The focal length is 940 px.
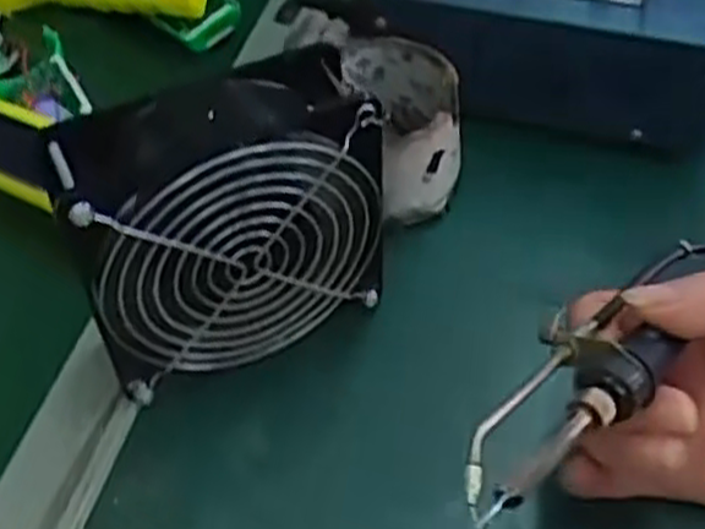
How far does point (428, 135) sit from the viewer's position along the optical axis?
0.416 meters

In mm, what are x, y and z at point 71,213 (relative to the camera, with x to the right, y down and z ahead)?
(-90, -16, 303)

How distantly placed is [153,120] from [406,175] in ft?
0.402

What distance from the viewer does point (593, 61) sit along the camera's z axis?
446 millimetres

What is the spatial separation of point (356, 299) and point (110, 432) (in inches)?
4.54

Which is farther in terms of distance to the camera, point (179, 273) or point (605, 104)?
point (605, 104)

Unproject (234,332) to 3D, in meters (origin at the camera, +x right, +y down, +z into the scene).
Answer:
(-0.047, 0.027, 0.379)

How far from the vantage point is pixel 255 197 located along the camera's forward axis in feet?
1.103

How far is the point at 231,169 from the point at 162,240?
0.112 feet

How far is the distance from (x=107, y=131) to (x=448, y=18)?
185 mm

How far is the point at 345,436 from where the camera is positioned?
1.240ft

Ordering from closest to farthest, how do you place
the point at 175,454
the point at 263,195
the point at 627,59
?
the point at 263,195
the point at 175,454
the point at 627,59

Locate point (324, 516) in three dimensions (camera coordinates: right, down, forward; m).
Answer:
(-0.010, 0.094, 0.352)

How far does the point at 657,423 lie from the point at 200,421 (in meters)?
0.178

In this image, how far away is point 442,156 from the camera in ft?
1.404

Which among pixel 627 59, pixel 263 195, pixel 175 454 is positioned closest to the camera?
pixel 263 195

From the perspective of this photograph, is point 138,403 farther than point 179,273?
Yes

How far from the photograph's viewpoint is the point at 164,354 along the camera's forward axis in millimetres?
368

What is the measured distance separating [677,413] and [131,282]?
0.189 metres

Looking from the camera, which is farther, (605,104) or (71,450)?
(605,104)

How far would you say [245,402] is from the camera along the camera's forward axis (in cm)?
38.2

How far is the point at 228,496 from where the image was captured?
0.358 metres

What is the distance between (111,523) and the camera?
355 mm
